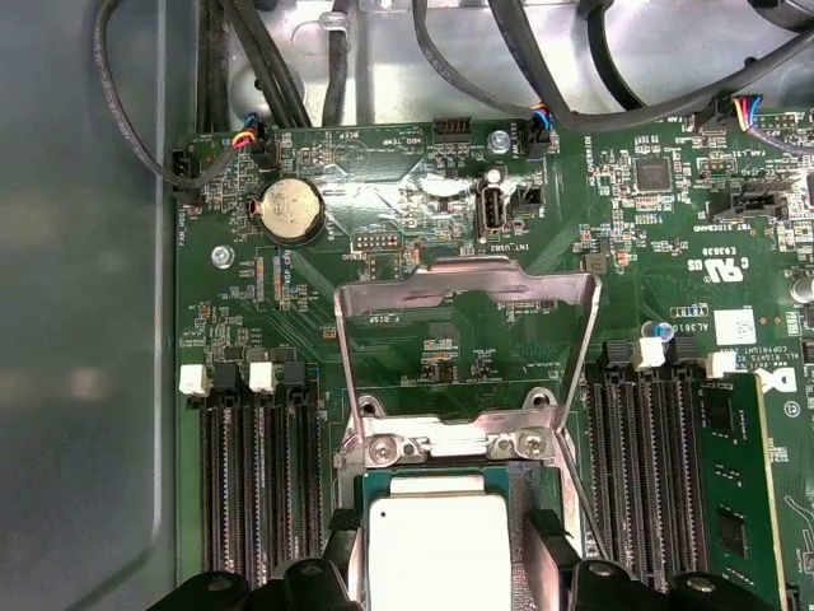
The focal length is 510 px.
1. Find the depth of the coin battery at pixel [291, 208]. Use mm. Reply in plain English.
The coin battery at pixel [291, 208] lies at roughly 163 millimetres from the camera.
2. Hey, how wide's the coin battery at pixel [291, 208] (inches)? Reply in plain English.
The coin battery at pixel [291, 208] is roughly 0.9 inches across.
